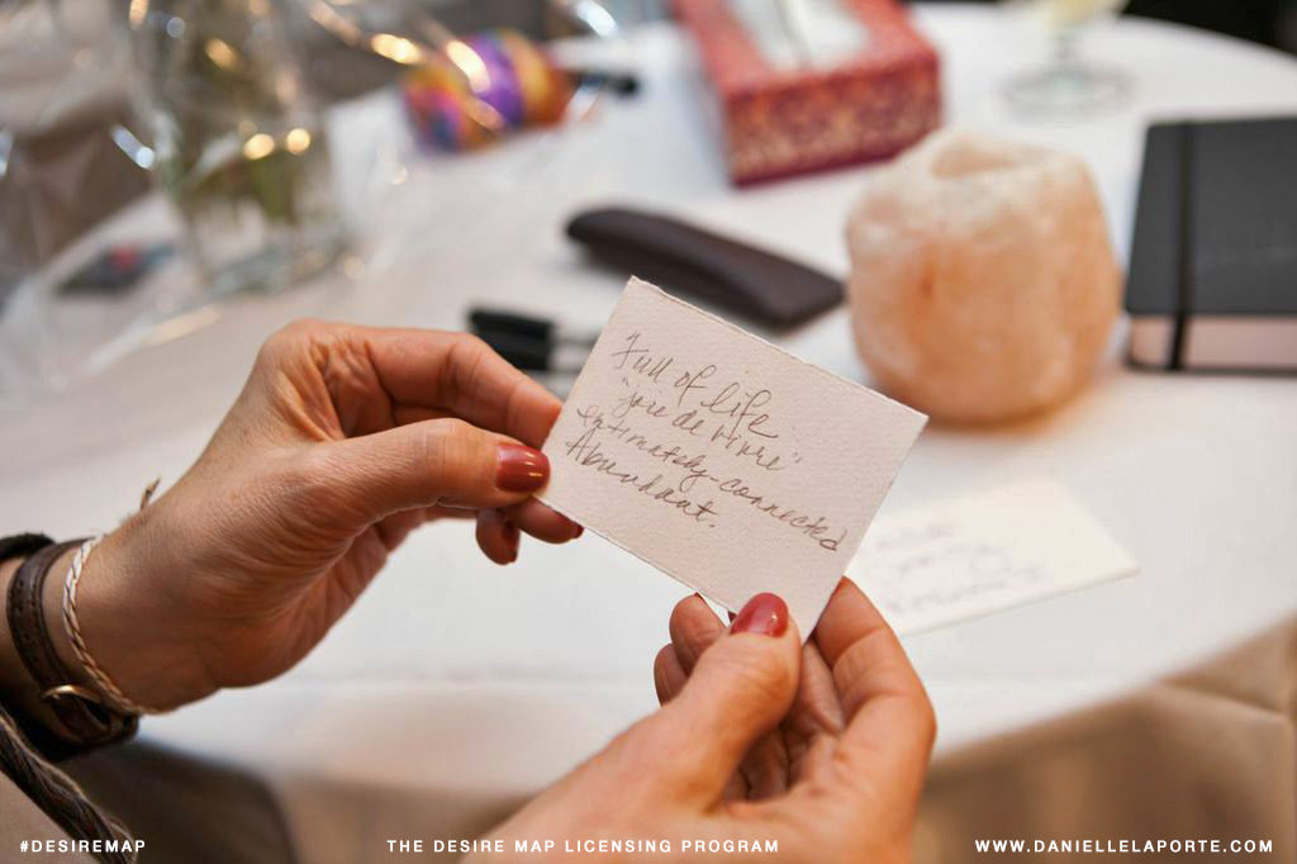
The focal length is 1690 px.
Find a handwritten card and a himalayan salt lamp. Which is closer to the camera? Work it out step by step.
Handwritten card: pixel (723, 455), depth ~ 45.1 cm
Himalayan salt lamp: pixel (982, 278), depth ~ 55.2 cm
Depths: 45.1 < 55.2
Closer: handwritten card
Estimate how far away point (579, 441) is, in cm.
46.9
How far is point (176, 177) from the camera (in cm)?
72.4
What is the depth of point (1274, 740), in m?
0.484
